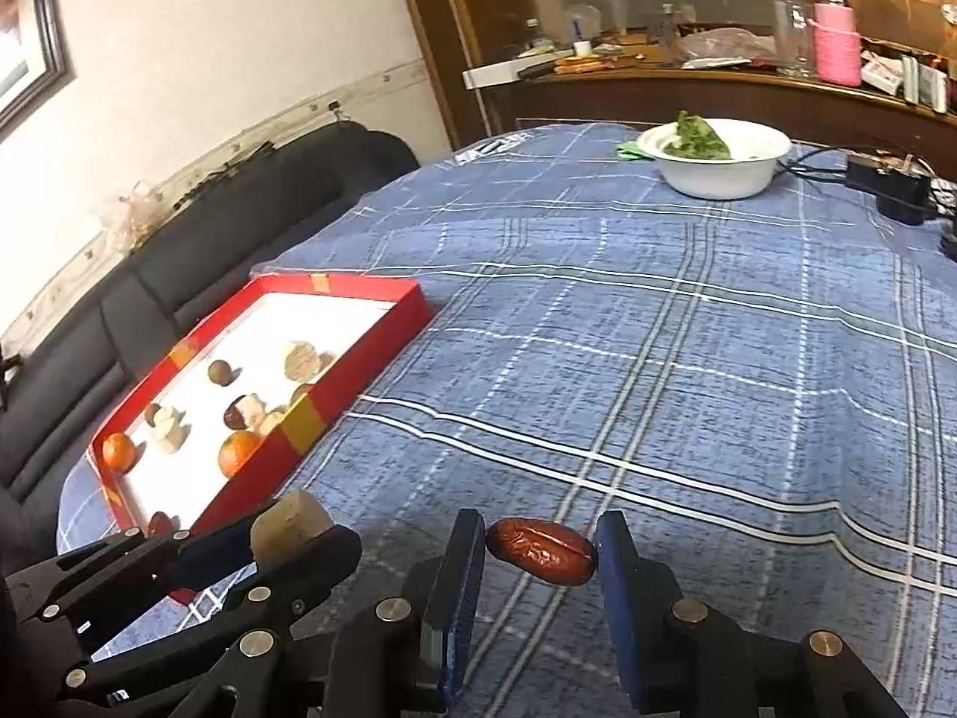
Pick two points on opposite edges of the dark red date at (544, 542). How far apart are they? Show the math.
True size ≈ 1.5 cm
Edges: (529, 574), (554, 522)
Apparent size = √((554 − 529)² + (574 − 522)²) = 58 px
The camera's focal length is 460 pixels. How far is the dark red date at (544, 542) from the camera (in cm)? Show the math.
Distance from the camera = focal length × true size ÷ apparent size = 460 × 1.5 ÷ 58 = 11.9 cm
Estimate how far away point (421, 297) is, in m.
0.307
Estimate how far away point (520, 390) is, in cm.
24.6
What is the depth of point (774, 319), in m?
0.243
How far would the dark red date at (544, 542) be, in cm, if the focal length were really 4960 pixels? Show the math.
Distance from the camera = focal length × true size ÷ apparent size = 4960 × 1.5 ÷ 58 = 128.3 cm
